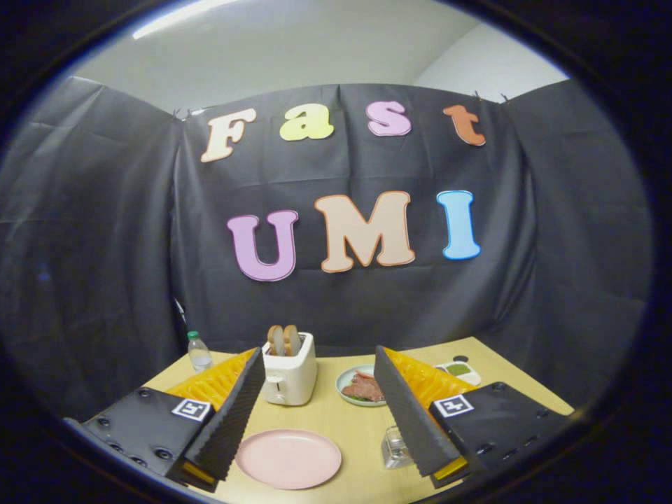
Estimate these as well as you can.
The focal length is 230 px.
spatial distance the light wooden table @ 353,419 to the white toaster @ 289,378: 0.203 metres
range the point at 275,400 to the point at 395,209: 0.799 metres
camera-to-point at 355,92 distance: 0.793 metres
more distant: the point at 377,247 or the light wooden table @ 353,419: the point at 377,247
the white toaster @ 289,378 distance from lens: 0.446 metres
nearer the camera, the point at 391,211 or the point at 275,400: the point at 275,400
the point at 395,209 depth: 0.812 metres
